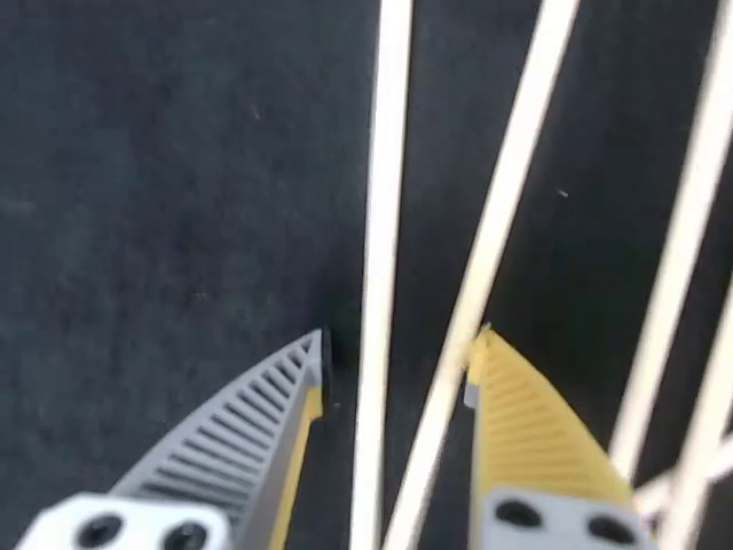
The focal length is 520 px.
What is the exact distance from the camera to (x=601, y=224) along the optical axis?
0.111 metres

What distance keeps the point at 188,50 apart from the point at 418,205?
56 mm

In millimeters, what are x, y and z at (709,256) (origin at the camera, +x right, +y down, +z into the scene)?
(76, -3, 112)

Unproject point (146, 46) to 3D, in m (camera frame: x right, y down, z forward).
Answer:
(-0.042, -0.045, 0.105)

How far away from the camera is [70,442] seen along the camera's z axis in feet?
0.433

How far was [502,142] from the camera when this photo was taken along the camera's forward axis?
108 mm

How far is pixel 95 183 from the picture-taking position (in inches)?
4.44

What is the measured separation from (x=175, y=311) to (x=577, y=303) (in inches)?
3.58

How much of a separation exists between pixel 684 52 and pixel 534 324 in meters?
0.062

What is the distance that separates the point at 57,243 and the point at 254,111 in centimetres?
5.4

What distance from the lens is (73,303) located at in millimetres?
121

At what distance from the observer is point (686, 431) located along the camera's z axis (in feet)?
0.406

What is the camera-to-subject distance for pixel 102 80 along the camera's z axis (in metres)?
0.107

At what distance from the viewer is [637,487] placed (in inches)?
5.09

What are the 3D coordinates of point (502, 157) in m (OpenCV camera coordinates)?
(0.031, -0.023, 0.108)

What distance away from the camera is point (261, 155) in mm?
110

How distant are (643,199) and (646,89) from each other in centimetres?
2.2
